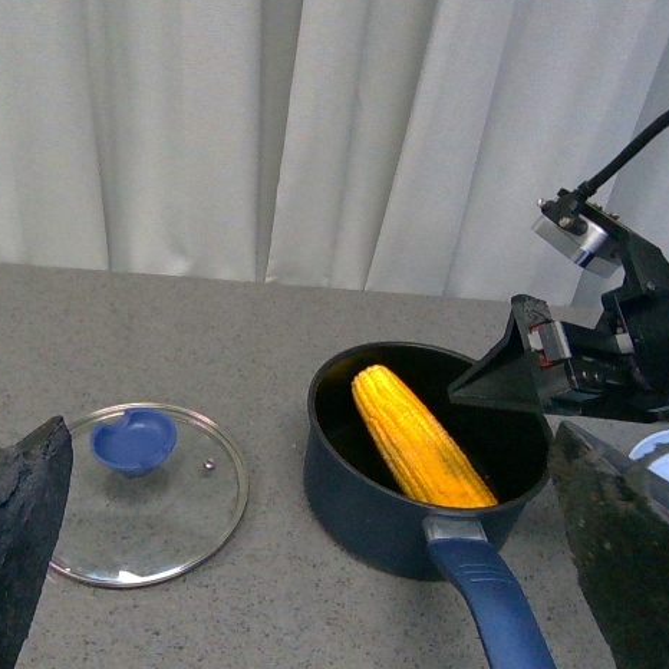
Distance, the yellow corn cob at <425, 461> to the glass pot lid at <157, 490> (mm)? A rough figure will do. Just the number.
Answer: 199
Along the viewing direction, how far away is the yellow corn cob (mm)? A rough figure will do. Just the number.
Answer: 389
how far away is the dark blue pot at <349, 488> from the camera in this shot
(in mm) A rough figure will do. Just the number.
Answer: 363
